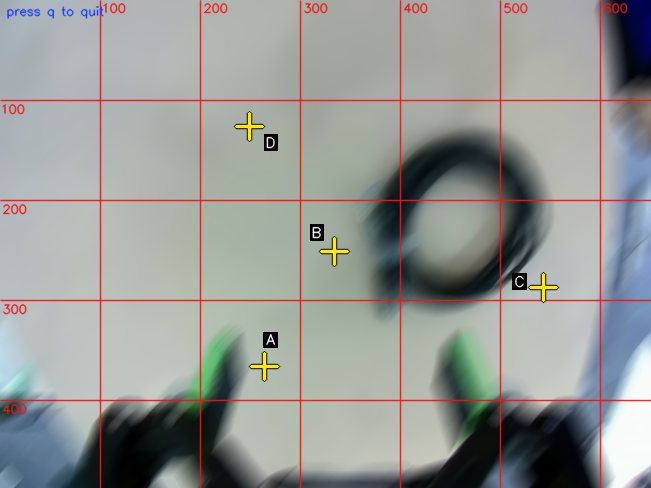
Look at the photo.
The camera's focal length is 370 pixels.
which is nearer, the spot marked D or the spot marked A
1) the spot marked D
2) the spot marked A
1
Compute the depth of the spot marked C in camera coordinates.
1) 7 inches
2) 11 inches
2
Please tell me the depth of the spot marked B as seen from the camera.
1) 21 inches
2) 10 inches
2
